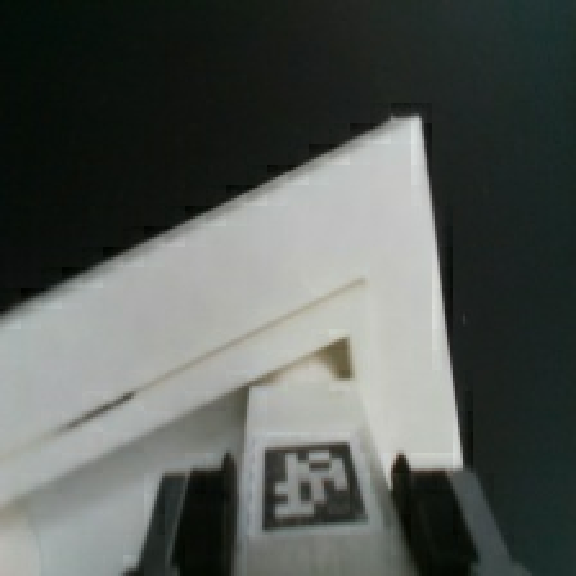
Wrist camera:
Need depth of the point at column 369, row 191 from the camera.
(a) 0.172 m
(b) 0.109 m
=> b
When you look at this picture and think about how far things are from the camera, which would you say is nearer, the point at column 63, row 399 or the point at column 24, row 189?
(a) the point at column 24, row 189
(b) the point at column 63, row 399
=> b
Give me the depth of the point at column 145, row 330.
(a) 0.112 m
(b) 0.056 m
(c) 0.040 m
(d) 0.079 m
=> a
